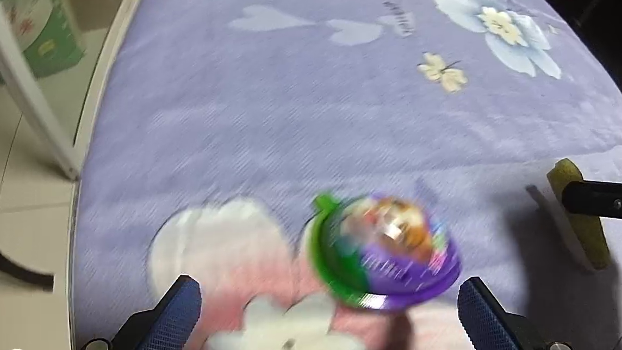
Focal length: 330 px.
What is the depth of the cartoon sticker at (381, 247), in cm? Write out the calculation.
Real size: about 4.7 cm
Edge pixels: (379, 311), (384, 195)
Size in the image = sqrt((384 - 379)^2 + (311 - 195)^2) = 116 px
Distance = focal length * real size / size in the image = 330 * 4.7 / 116 = 13.4 cm
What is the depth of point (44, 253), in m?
0.513
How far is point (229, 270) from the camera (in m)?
0.129
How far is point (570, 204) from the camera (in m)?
0.155
